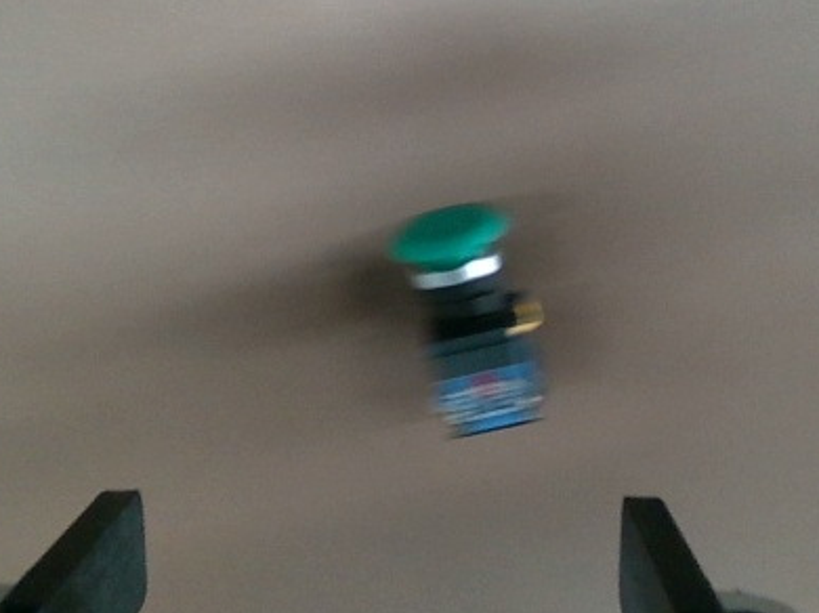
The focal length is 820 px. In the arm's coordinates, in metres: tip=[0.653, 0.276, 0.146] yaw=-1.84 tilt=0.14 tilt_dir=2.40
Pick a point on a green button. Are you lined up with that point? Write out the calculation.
Green button: at (442, 240)
Going straight down, the gripper lands at: (433, 301)
Offset right in the picture ≈ 0.004 m
Offset up in the picture ≈ 0.025 m
Picture right, in the arm's axes = (cos(yaw), sin(yaw)) = (cos(-1.84), sin(-1.84)) = (-0.266, -0.964)
Picture up, in the arm's axes = (-sin(yaw), cos(yaw)) = (0.964, -0.266)
Move = offset right * picture right + offset up * picture up = 0.004 * (-0.266, -0.964) + 0.025 * (0.964, -0.266) = (0.023, -0.011) m
New position = tip + move = (0.653, 0.276) + (0.023, -0.011) = (0.676, 0.265) m
Distance to move = sqrt(0.023^2 + (-0.011)^2) = 0.025 m
Lined up (within 0.02 m)? 0.025 >= 0.02, so no
